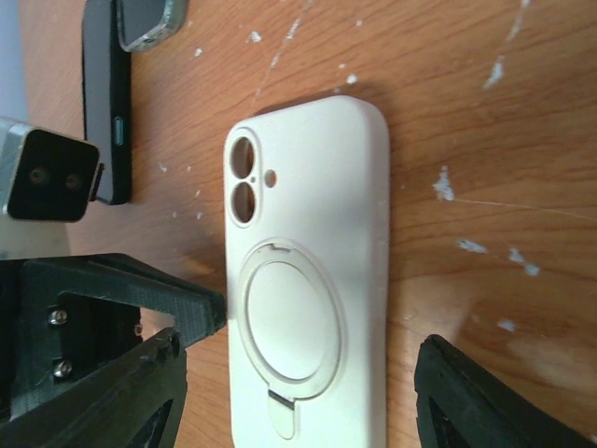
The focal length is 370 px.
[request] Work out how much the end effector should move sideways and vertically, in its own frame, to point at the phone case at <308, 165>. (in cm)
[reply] 0.1 centimetres to the right; 3.5 centimetres up
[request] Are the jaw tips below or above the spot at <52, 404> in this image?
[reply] above
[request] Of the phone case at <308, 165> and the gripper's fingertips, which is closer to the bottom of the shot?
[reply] the gripper's fingertips
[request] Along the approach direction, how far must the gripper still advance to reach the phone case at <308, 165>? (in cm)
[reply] around 4.3 centimetres
